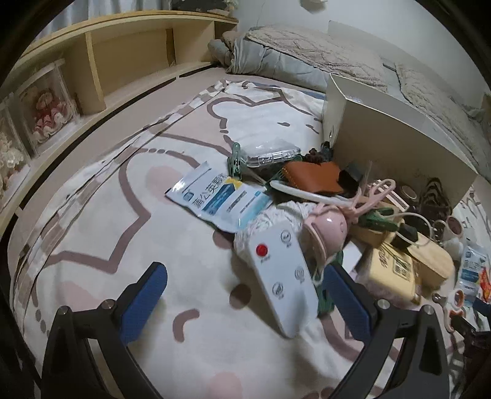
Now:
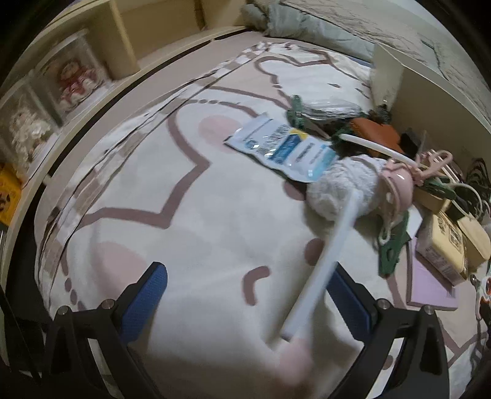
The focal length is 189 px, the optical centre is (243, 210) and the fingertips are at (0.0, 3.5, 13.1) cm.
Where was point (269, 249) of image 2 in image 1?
[198, 294]
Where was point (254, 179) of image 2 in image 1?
[187, 230]
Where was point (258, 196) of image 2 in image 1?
[190, 246]
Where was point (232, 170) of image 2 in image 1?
[169, 221]
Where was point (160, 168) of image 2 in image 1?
[110, 218]
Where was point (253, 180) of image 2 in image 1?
[187, 230]
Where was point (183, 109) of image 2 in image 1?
[134, 158]
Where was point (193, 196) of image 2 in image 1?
[136, 245]
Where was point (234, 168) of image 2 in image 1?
[171, 220]
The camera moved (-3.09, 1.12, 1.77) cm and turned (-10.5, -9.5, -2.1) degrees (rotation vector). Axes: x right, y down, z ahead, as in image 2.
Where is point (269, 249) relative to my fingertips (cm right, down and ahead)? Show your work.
Match in image 1: (198, 294)
Lens distortion: too large to triangulate
Depth: about 12.4 cm
Right of the camera = (x - centre x) * depth / focal length = (269 - 243) * 12.4 / 189 = 1.7 cm
Down from the camera = (y - centre y) * depth / focal length = (249 - 210) * 12.4 / 189 = 2.6 cm
From the fingertips = (right, down, depth) - fingertips = (1.7, 2.6, 12.4) - (0.0, 3.5, 13.1) = (1.7, -0.9, -0.7) cm
Is that point where the fingertips would close? maybe
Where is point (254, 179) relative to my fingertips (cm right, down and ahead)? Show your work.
Match in image 1: (187, 230)
Lens distortion: small
With the camera's turn undone = (187, 230) rotated by (10.5, 9.5, 2.1) degrees = (220, 194)
Parallax in x = 220 - 254 = -34 px
Pixels from centre = 220 - 243 = -23 px
Depth = (focal length * move right - pixels from centre * move ahead) / parallax = (189 * (-3.09) - (-23) * 1.77) / (-34) = (-584.01 - (-40.71)) / (-34) = -543.3 / (-34) = 16.0 cm
Right of the camera = (x - centre x) * depth / focal length = (254 - 243) * 16.0 / 189 = 0.9 cm
Down from the camera = (y - centre y) * depth / focal length = (179 - 210) * 16.0 / 189 = -2.6 cm
From the fingertips = (right, down, depth) - fingertips = (0.9, -2.6, 16.0) - (0.0, 3.5, 13.1) = (0.9, -6.1, 2.9) cm
Is that point where the fingertips would close? no
